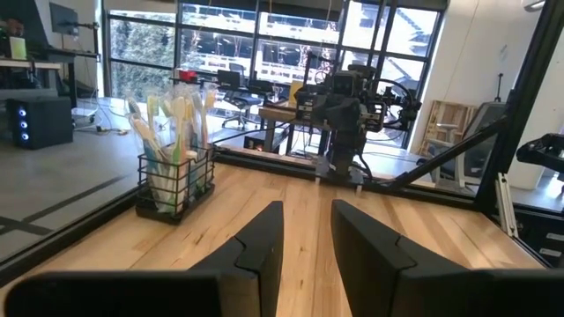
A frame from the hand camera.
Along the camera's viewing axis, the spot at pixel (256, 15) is 4215 mm out.
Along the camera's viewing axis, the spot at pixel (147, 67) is 4617 mm out.
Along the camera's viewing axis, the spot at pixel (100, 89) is 4594 mm out.
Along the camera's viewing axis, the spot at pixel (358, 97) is 581 mm out.
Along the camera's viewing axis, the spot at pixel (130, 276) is 35 mm out.
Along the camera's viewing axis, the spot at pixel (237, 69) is 4440 mm out.
